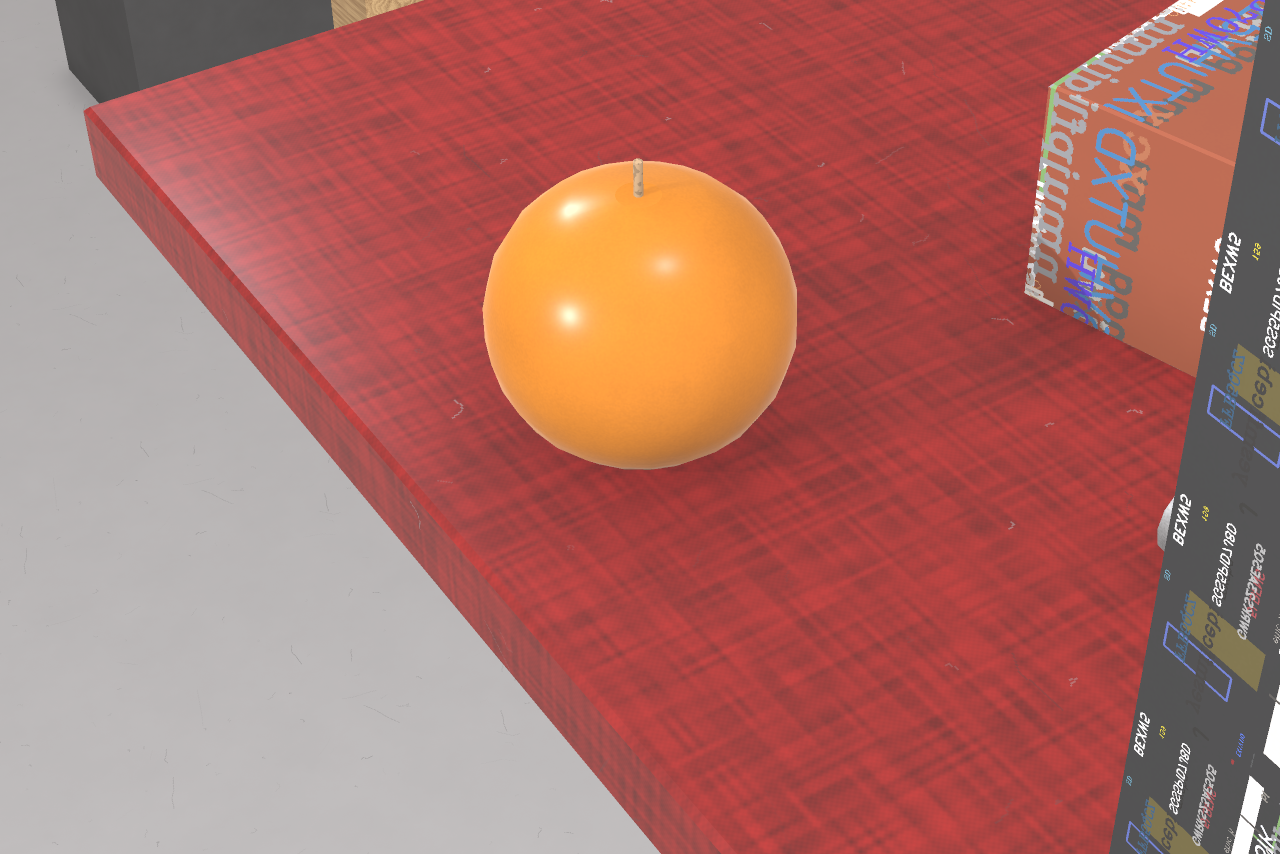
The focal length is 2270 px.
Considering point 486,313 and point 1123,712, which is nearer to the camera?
point 1123,712

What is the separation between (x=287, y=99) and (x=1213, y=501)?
17.85 inches

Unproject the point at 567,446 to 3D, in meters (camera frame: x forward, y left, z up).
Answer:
(0.594, 0.019, -0.005)

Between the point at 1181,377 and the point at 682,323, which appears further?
the point at 1181,377

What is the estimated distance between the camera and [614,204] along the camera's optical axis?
57.8 cm

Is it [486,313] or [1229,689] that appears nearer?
[1229,689]

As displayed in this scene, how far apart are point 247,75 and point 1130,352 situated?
1.041 feet

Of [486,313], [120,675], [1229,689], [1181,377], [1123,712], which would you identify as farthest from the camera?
[120,675]

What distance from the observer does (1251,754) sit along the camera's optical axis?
0.401m

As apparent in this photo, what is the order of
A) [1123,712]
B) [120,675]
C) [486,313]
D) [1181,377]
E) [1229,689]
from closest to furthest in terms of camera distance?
[1229,689], [1123,712], [486,313], [1181,377], [120,675]

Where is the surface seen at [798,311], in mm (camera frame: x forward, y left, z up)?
(669, -47, 34)

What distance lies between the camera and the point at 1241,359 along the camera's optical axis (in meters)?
0.365

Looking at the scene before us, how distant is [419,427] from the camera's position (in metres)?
0.631

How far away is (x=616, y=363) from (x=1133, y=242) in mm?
162

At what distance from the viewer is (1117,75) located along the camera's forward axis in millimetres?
630

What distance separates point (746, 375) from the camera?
1.897 ft

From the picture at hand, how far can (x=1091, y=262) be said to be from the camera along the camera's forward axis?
648 mm

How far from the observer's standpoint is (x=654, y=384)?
568 mm

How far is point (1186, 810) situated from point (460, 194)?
1.195 feet

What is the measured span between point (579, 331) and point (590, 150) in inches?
7.19

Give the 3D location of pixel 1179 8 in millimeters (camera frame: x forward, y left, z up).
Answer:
(658, -156, 121)

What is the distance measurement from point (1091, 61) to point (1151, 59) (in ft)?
0.055

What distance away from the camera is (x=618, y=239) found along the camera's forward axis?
0.569 meters
